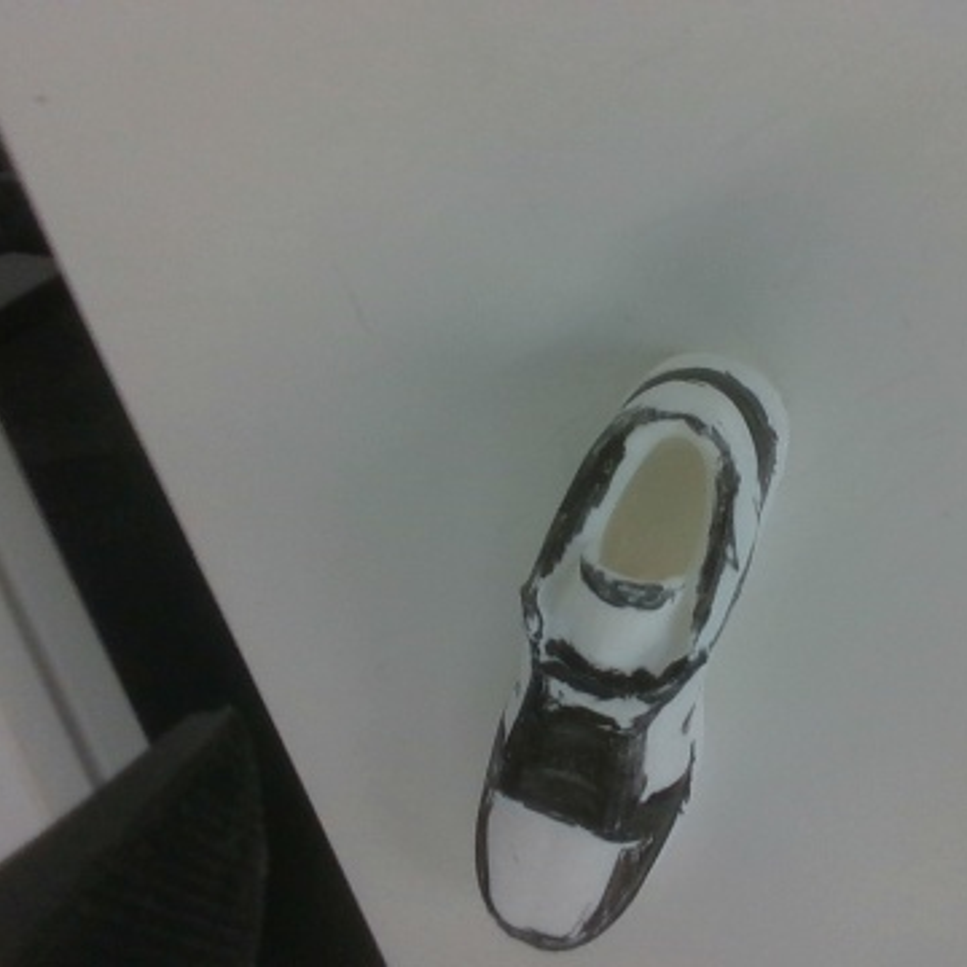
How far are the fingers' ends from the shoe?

approx 151mm

